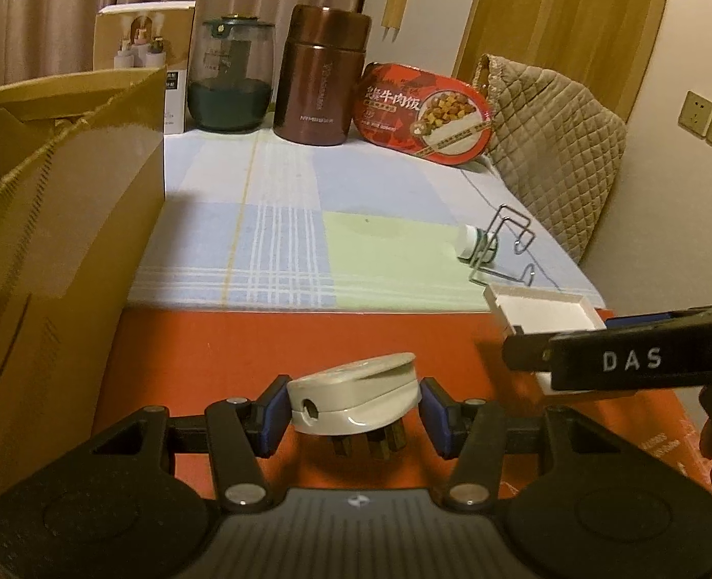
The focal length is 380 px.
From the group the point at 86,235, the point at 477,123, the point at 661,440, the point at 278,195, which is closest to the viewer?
the point at 86,235

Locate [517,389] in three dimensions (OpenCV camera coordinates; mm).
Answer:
(110, 68, 237)

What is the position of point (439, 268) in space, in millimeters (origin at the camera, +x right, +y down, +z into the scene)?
(73, -18, 328)

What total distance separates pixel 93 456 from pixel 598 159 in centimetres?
90.2

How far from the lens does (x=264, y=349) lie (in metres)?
0.225

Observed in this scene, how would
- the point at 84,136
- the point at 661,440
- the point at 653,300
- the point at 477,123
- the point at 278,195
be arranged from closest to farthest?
the point at 84,136
the point at 661,440
the point at 278,195
the point at 477,123
the point at 653,300

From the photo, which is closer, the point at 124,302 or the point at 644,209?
the point at 124,302

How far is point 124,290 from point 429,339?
21.1 cm

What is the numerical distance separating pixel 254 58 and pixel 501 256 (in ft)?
1.313

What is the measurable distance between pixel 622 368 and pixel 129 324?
0.849 feet

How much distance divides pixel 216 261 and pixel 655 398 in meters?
0.389

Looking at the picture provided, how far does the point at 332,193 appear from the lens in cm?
39.6

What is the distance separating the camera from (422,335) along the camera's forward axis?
26.2 cm

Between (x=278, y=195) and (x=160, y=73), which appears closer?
(x=160, y=73)

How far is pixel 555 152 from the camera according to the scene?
2.141 feet

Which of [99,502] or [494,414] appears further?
[494,414]

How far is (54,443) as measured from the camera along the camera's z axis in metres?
0.109

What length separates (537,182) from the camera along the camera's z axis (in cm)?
68.3

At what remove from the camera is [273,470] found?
16.8cm

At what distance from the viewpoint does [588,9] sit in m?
0.506

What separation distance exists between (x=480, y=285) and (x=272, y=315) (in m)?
0.181

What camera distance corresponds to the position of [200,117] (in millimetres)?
462

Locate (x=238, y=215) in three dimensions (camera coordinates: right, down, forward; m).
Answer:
(-0.106, -0.066, 0.328)
